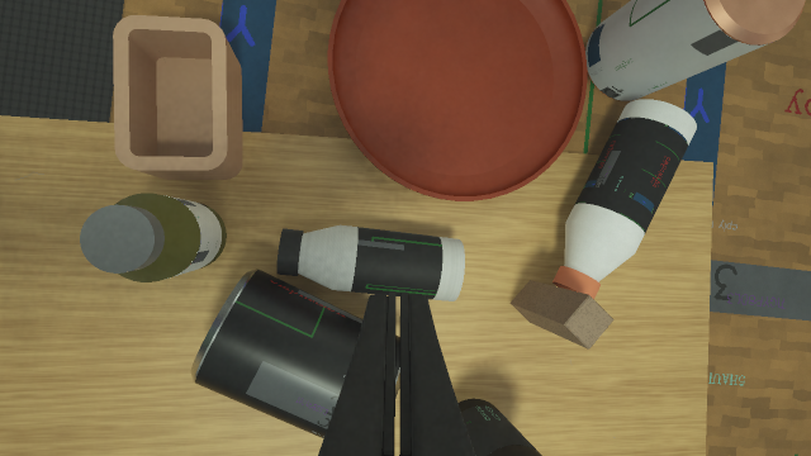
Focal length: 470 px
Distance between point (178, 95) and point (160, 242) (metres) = 0.137
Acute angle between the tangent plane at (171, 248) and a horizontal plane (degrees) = 67
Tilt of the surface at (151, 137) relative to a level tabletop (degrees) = 89
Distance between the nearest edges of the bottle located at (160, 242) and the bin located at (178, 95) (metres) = 0.015
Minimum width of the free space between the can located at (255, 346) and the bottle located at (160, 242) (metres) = 0.025
